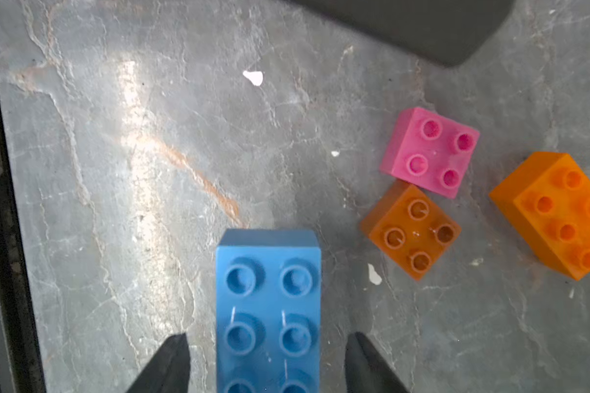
In a mirror-image copy of this picture, where would the long blue brick located at (267, 308) be relative to the pink brick located at (431, 152): right or left? Answer in JSON.
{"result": "right"}
If I want to set a napkin beside the long blue brick located at (267, 308) on the side away from the pink brick located at (431, 152), which side of the long blue brick located at (267, 308) is that in the image, right or left? Answer in JSON.
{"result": "left"}
If depth is the z coordinate along the optical axis, pointing away from the lens, is the depth of the pink brick located at (431, 152) lower than that of the long blue brick located at (267, 308)? Answer in JSON.
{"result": "no"}
Cutting a taut straight cable from the camera to each object, which object, the long blue brick located at (267, 308) or the pink brick located at (431, 152), gets the longer cable? Answer in JSON.
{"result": "the pink brick"}
